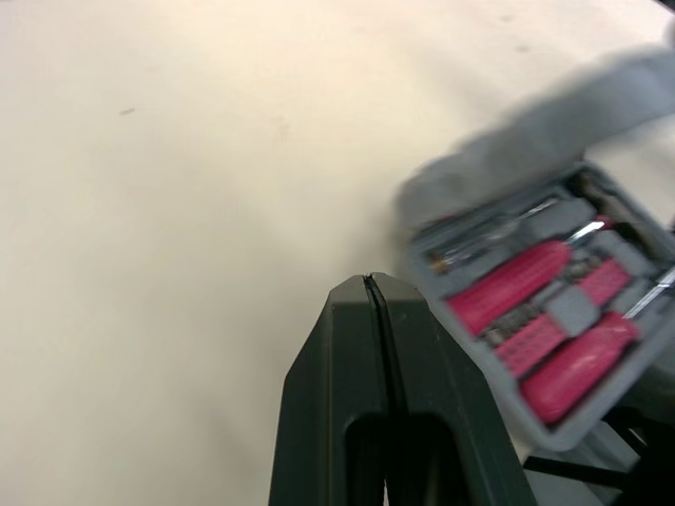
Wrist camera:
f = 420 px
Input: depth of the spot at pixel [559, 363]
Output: Its depth is about 20.8 centimeters.
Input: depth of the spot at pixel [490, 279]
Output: Its depth is about 22.3 centimeters.
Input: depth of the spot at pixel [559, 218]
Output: Its depth is about 25.9 centimeters.
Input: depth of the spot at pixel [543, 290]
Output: Its depth is about 23.0 centimeters.
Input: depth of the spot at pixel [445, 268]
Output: Its depth is about 21.9 centimeters.
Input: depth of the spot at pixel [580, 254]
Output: Its depth is about 25.2 centimeters.
